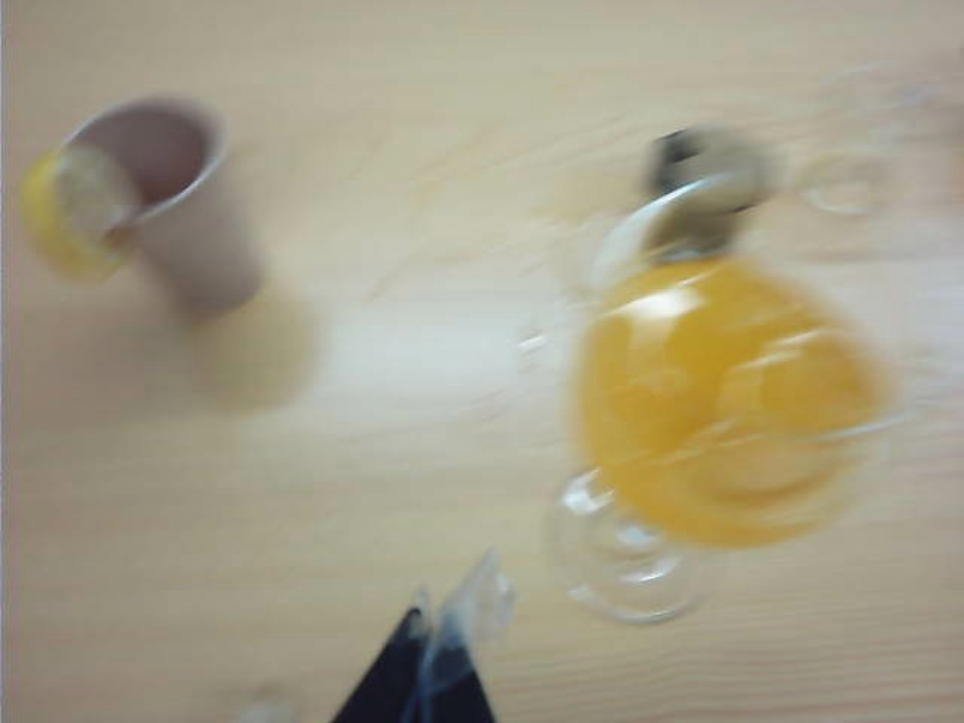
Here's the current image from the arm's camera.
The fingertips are 20.8 cm off the table.
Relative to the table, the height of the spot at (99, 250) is 8.3 cm.
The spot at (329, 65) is 0.0 cm above the table.
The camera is 30.9 cm above the table.
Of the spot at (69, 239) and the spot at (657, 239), the spot at (657, 239) is lower.
